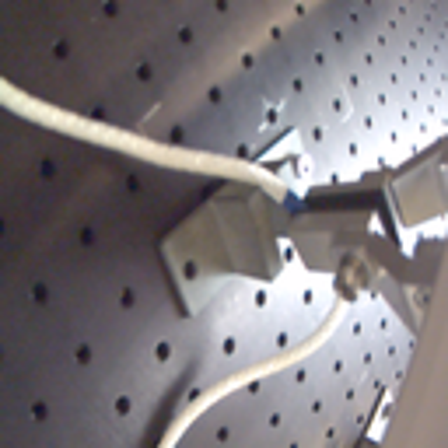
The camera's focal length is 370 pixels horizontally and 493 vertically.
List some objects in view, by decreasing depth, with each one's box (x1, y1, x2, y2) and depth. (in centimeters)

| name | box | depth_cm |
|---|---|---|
| grey metal bracket | [357, 388, 396, 448] | 25.1 |
| white cable | [158, 298, 350, 448] | 15.9 |
| grey metal bracket | [161, 130, 312, 315] | 15.7 |

